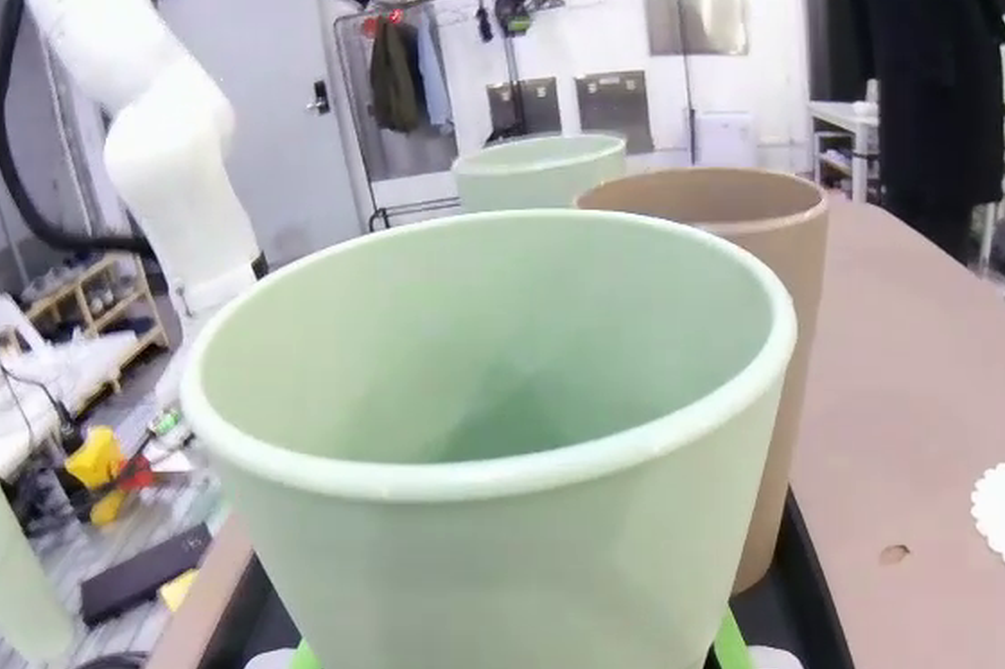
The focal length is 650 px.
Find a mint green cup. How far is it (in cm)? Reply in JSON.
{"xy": [537, 171], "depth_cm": 26.9}
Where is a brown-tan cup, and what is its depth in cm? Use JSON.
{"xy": [725, 194], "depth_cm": 23.0}
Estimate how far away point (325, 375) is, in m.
0.119
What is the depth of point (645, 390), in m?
0.124
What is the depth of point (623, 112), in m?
3.520
